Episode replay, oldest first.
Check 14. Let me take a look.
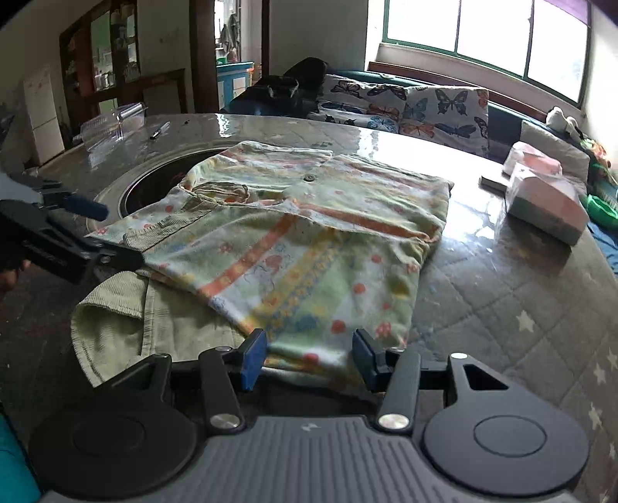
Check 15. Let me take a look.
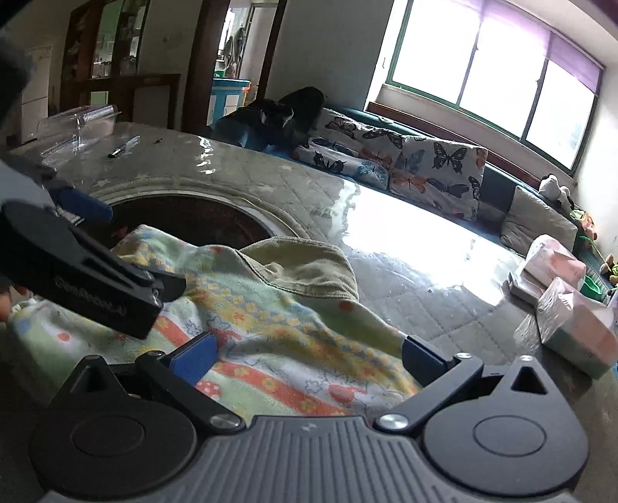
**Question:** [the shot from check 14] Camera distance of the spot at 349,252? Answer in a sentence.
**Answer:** Seen from the camera, the spot at 349,252 lies at a depth of 22.0 cm.

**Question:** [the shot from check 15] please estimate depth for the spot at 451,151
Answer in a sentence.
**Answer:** Along the camera's viewing axis, the spot at 451,151 is 148.6 cm out.

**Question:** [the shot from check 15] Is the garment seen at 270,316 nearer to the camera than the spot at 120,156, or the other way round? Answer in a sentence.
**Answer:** Of the garment seen at 270,316 and the spot at 120,156, the one nearer the lens is the garment seen at 270,316.

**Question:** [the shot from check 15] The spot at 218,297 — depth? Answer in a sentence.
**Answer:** The camera sees the spot at 218,297 at a depth of 17.1 cm.

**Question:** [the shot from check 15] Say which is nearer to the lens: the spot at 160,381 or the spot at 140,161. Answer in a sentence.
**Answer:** Between the spot at 140,161 and the spot at 160,381, the nearer to the camera turns out to be the spot at 160,381.

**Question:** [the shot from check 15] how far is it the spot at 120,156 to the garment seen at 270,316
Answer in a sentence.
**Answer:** The segment joining the spot at 120,156 and the garment seen at 270,316 has a length of 42.5 cm.

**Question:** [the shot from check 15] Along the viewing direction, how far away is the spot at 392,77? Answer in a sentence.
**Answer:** The range from the camera to the spot at 392,77 is 211.4 cm.

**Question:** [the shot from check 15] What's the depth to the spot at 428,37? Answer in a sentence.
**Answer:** The range from the camera to the spot at 428,37 is 178.8 cm.

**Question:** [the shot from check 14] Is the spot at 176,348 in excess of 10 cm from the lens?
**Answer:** Yes.

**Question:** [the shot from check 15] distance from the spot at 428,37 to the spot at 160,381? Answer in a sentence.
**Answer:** The vector from the spot at 428,37 to the spot at 160,381 has a length of 294.6 cm.

